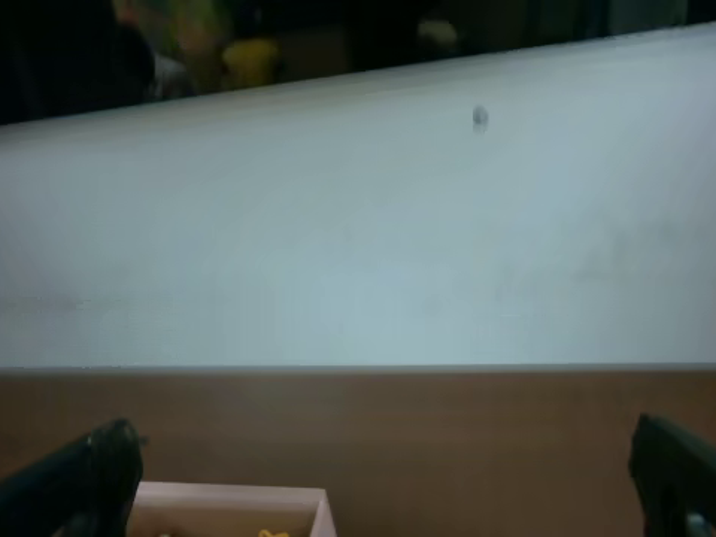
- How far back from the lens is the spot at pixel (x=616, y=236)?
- Roughly 548 millimeters
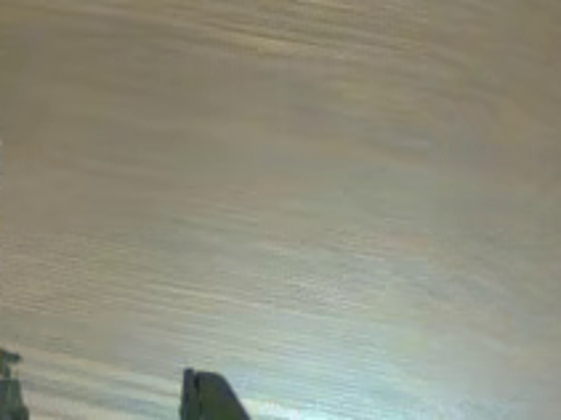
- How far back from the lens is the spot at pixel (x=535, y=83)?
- Roughly 402 millimeters
